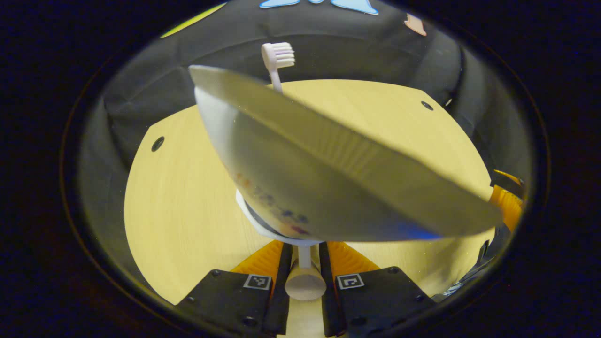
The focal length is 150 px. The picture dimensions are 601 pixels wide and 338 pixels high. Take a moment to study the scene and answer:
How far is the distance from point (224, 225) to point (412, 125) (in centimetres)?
46.3

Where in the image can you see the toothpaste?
(328, 178)

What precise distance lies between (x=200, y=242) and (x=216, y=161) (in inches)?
6.50

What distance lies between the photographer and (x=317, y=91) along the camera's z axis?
34.0 cm

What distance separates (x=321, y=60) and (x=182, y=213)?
60.1cm

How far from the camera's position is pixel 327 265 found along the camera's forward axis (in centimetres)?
8.5

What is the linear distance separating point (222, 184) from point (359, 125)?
0.932 feet

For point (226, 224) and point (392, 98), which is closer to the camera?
point (226, 224)

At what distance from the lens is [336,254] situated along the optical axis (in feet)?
0.324

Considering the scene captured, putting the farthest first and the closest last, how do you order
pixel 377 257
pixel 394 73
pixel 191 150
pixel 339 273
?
pixel 394 73 > pixel 191 150 > pixel 377 257 > pixel 339 273

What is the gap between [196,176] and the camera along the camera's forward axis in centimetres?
23.0

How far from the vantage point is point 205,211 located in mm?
200

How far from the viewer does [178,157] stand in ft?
0.833

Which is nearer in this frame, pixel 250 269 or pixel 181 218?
pixel 250 269

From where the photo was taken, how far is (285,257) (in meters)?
0.101

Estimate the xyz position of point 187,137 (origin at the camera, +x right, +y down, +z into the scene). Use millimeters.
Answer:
(-276, -96, 281)

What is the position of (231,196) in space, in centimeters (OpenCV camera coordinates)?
(-10.7, 4.3, 21.3)

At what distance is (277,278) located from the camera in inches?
2.83
